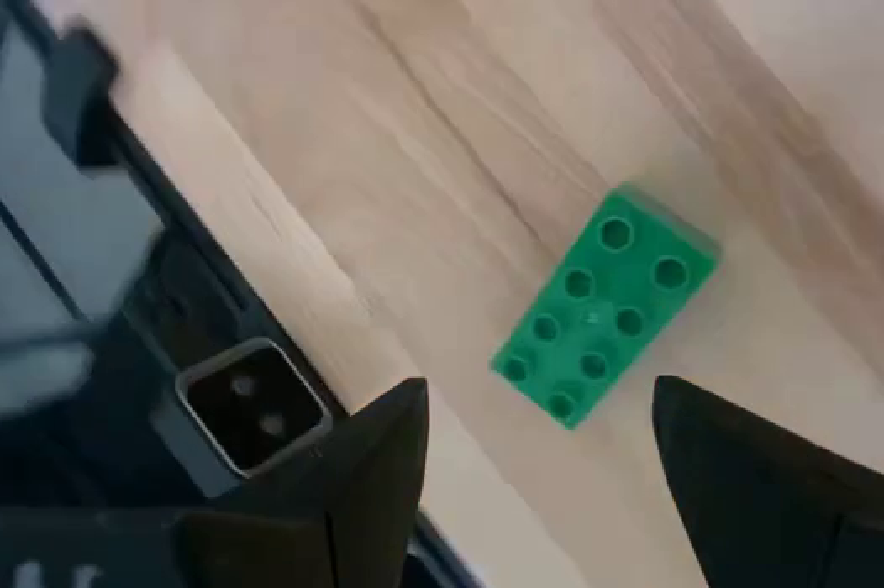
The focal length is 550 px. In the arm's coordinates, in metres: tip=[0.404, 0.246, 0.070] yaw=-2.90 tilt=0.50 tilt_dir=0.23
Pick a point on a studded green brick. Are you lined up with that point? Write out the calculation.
Studded green brick: pixel (605, 306)
Spot straight below the gripper: (606, 323)
Error right in the picture: about 0.000 m
Error up in the picture: about 0.004 m
Picture right, in the arm's axes = (cos(yaw), sin(yaw)) = (cos(-2.90), sin(-2.90)) = (-0.971, -0.239)
Picture up, in the arm's axes = (-sin(yaw), cos(yaw)) = (0.239, -0.971)
Move = error right * picture right + error up * picture up = 0.000 * (-0.971, -0.239) + 0.004 * (0.239, -0.971) = (0.001, -0.004) m
Target = tip + move = (0.404, 0.246) + (0.001, -0.004) = (0.405, 0.242) m
Distance to move = sqrt(0.001^2 + (-0.004)^2) = 0.004 m
Lined up (within 0.02 m)? 0.004 < 0.02, so yes
